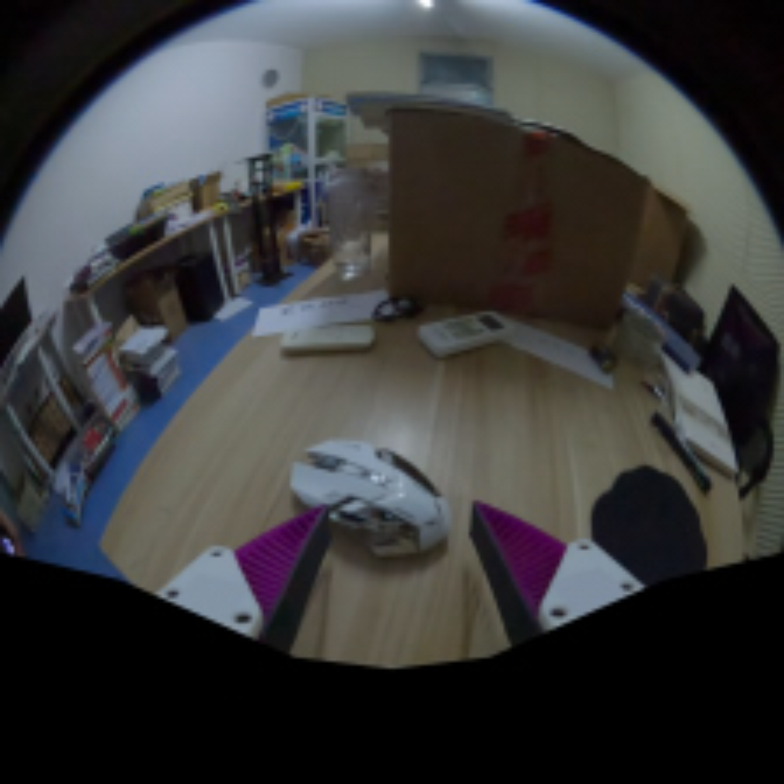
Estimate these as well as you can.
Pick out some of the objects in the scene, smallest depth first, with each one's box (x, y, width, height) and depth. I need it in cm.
1. white computer mouse: [290, 441, 162, 115]; 19.6 cm
2. cardboard box: [388, 105, 263, 224]; 35.0 cm
3. white remote control: [420, 312, 91, 45]; 37.3 cm
4. white remote control: [280, 326, 94, 28]; 37.6 cm
5. white paper sheet: [508, 322, 104, 66]; 39.5 cm
6. black cable: [371, 298, 53, 24]; 44.0 cm
7. white paper sheet: [252, 290, 136, 46]; 45.1 cm
8. cardboard box: [126, 273, 63, 67]; 145.7 cm
9. cardboard box: [189, 172, 31, 42]; 164.5 cm
10. white paper sheet: [214, 298, 38, 24]; 203.6 cm
11. cardboard box: [346, 144, 42, 24]; 241.1 cm

